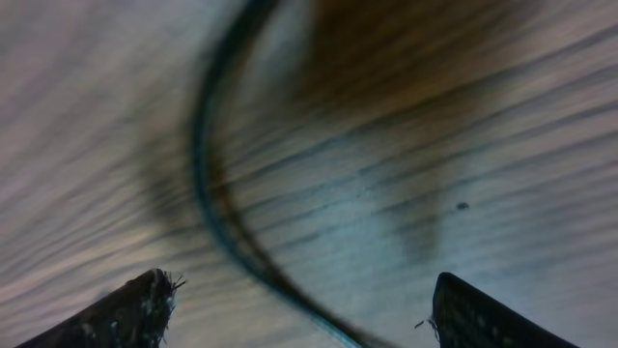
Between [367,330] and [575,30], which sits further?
[367,330]

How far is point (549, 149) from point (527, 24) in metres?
0.034

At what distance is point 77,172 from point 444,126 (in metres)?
0.108

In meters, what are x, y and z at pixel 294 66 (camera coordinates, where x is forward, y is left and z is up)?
(0.074, 0.003, 0.025)

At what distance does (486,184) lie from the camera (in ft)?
0.287

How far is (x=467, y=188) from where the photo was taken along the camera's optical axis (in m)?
0.089

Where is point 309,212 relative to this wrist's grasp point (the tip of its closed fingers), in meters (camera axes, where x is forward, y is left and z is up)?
(0.003, -0.001, 0.023)

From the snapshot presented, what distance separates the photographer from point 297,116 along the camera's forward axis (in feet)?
0.265

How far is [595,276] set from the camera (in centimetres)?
10.4

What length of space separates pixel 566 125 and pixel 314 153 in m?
0.063

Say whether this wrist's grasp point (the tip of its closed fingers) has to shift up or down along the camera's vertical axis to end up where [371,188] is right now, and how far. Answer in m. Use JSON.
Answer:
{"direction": "up", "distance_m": 0.030}

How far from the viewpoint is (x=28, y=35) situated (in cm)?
7.5

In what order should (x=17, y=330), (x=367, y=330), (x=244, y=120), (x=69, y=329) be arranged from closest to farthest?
1. (x=69, y=329)
2. (x=244, y=120)
3. (x=367, y=330)
4. (x=17, y=330)

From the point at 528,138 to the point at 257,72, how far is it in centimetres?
7.1

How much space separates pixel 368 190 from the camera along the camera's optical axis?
0.301 feet

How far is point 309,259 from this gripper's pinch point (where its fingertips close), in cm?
1.5

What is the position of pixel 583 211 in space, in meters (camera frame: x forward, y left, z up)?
(0.090, -0.081, -0.011)

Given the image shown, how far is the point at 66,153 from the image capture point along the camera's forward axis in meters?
0.092

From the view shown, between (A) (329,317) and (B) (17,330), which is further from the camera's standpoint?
(B) (17,330)

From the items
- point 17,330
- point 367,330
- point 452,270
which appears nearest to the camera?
point 452,270

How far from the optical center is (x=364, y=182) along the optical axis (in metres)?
0.090

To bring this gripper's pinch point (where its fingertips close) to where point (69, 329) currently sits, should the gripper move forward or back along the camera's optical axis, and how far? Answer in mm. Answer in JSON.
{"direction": "back", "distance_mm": 34}

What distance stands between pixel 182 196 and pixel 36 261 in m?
0.076

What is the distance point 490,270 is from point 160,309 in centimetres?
10.5

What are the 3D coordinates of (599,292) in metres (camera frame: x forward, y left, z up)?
(0.108, -0.102, -0.042)

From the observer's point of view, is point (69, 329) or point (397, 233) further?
point (397, 233)

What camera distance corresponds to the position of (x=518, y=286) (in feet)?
0.358
